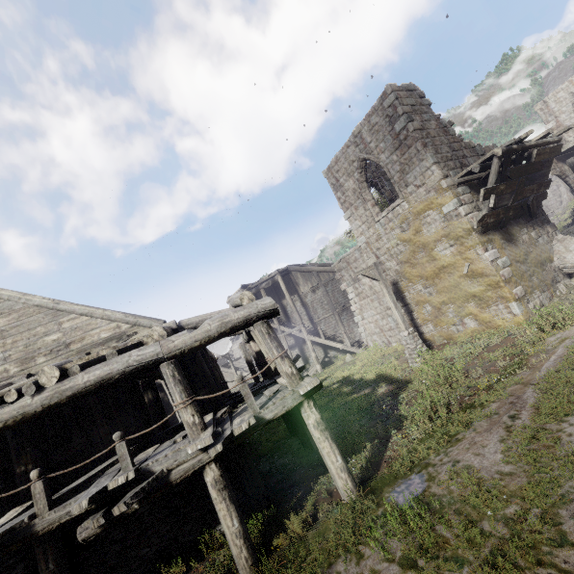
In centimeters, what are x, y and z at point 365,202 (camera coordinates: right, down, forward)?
(421, -449, 1641)

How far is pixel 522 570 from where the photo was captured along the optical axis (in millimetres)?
3620

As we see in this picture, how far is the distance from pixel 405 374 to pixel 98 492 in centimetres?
1259

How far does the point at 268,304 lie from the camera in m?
7.93

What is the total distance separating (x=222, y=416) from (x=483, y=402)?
21.8ft

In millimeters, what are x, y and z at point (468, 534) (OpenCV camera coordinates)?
(2614, 3553, 4428)

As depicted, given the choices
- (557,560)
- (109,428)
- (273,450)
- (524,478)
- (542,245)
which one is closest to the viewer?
(557,560)

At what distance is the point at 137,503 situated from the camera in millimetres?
6008

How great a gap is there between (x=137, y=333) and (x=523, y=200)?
15.8 metres

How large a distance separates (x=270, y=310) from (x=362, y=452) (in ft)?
16.6

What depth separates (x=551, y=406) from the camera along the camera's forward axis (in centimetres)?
618

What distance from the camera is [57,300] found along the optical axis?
9.26 m

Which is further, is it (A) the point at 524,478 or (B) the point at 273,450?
(B) the point at 273,450

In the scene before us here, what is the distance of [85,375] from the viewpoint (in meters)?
6.78

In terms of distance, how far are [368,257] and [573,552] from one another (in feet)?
48.5

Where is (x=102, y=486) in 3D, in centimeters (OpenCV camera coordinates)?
(-349, 379, 586)

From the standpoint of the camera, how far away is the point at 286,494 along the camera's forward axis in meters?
8.60

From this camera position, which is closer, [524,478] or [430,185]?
[524,478]

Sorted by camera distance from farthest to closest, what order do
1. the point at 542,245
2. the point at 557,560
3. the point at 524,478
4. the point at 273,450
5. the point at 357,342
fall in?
the point at 357,342 → the point at 542,245 → the point at 273,450 → the point at 524,478 → the point at 557,560

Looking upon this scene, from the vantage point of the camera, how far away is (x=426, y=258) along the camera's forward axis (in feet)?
47.0

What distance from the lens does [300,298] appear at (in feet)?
98.9

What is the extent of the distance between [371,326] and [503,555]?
17532 mm
